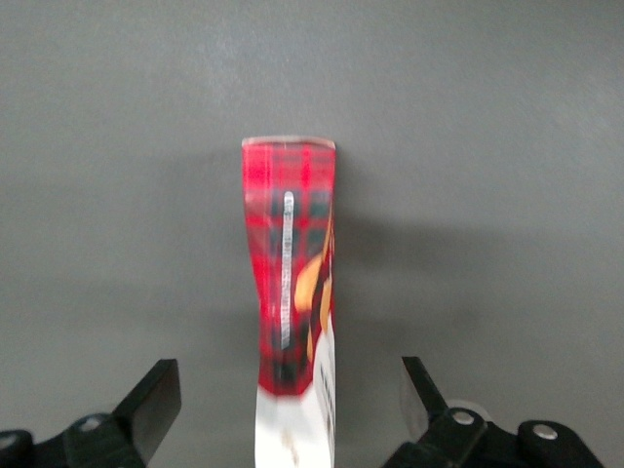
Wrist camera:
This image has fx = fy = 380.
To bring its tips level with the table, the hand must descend 117 mm.
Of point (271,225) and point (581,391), point (581,391) is lower.
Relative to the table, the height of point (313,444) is 100 mm.
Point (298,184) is 95 mm above the table.
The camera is 264 mm above the table.
